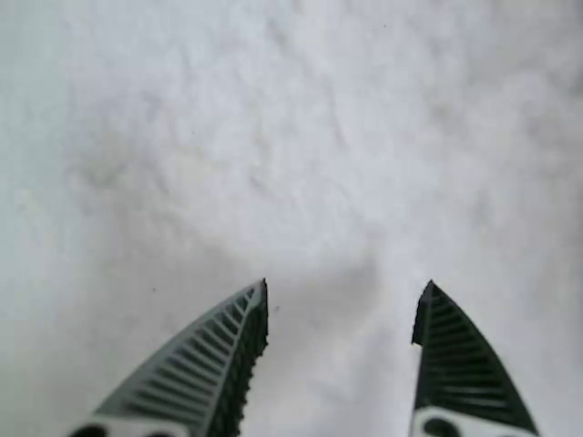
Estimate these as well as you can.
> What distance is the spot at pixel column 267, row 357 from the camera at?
Its depth is about 14.4 centimetres.
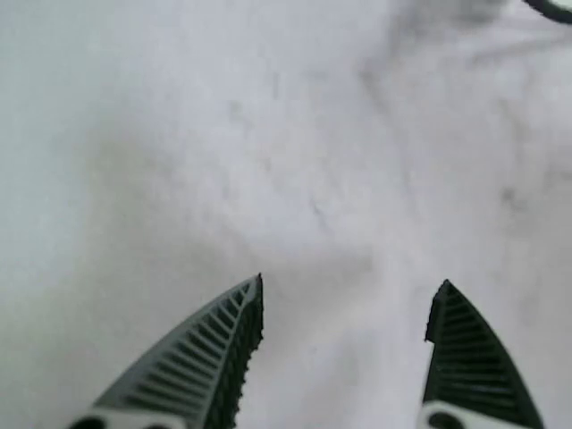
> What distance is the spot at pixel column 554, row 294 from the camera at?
Its depth is about 13.0 centimetres.
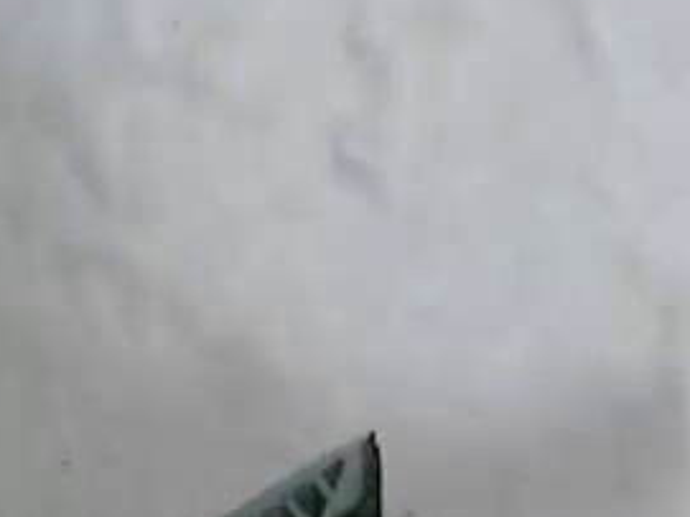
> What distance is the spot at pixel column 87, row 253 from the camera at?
Its depth is about 15.4 centimetres.
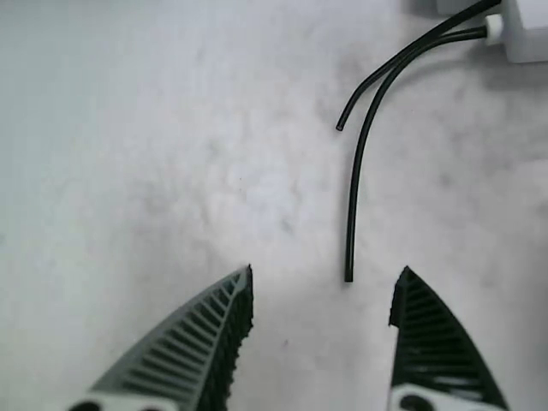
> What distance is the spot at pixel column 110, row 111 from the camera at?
Its depth is about 19.5 centimetres.
